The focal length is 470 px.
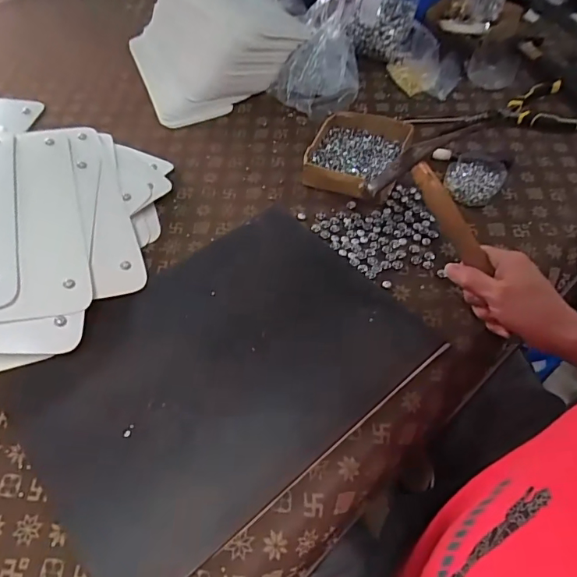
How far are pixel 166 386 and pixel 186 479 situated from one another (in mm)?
98

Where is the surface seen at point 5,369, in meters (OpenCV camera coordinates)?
(-0.300, 0.086, 0.497)

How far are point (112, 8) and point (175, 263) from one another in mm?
754

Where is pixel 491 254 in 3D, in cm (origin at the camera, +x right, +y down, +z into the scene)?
(21.4, -3.6, 49.5)

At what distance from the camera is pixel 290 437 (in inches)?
18.26

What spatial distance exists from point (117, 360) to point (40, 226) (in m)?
0.175

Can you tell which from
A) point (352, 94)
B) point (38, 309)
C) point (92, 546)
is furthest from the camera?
point (352, 94)

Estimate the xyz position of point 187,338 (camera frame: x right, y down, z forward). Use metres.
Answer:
(-0.112, 0.056, 0.521)

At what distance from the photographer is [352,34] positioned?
0.818 m

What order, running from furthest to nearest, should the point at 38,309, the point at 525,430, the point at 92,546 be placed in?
the point at 525,430
the point at 38,309
the point at 92,546

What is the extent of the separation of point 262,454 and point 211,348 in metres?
0.129

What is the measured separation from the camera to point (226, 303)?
54.7cm

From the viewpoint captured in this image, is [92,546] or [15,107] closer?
[92,546]

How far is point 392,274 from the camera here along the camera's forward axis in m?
0.573

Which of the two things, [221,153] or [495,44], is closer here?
[221,153]

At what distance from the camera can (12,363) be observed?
49.2 centimetres

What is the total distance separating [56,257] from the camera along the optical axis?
1.688 feet

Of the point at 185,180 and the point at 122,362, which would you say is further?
the point at 185,180

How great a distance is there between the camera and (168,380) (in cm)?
49.5

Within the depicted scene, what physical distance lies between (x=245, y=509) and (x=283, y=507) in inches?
1.36

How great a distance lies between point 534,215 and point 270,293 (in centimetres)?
36.3

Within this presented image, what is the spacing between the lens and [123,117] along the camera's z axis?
78.4 cm

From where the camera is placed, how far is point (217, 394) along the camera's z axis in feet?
1.610
